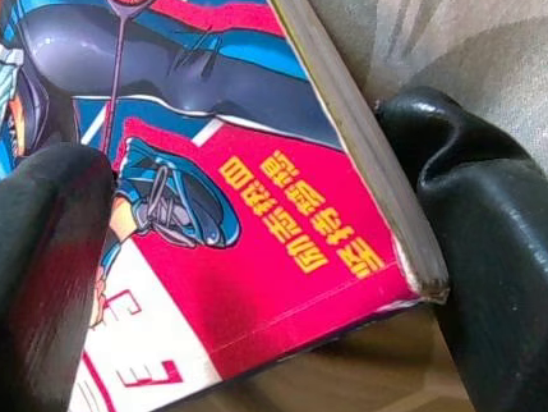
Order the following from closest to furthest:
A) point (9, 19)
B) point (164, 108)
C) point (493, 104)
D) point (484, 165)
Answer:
point (484, 165), point (493, 104), point (164, 108), point (9, 19)

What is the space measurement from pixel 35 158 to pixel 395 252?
56 millimetres

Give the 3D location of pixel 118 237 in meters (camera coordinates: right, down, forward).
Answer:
(-0.038, 0.008, 0.123)

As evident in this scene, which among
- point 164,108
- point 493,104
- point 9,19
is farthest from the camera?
point 9,19

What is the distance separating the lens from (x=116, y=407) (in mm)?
127

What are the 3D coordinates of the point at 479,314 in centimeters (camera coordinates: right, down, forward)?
(2.7, 1.4, 6.8)

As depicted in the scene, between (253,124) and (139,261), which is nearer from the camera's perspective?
(253,124)

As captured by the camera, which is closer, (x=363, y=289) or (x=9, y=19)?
(x=363, y=289)

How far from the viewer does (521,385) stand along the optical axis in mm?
63

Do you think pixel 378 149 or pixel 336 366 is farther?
pixel 336 366

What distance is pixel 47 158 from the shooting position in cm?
7.7

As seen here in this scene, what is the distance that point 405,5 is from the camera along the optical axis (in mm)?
99

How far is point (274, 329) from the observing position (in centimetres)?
9.4

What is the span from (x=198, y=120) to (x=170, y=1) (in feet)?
0.09

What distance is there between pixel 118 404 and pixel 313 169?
0.08 metres

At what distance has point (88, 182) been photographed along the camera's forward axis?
3.14 inches

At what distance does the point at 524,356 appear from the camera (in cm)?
6.2

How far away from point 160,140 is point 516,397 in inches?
3.33

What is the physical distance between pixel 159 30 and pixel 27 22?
0.06m

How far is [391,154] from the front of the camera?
0.265ft

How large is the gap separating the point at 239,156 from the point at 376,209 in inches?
1.27

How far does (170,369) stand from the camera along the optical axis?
4.45 inches

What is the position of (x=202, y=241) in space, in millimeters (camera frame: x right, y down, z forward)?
(-15, 8, 106)
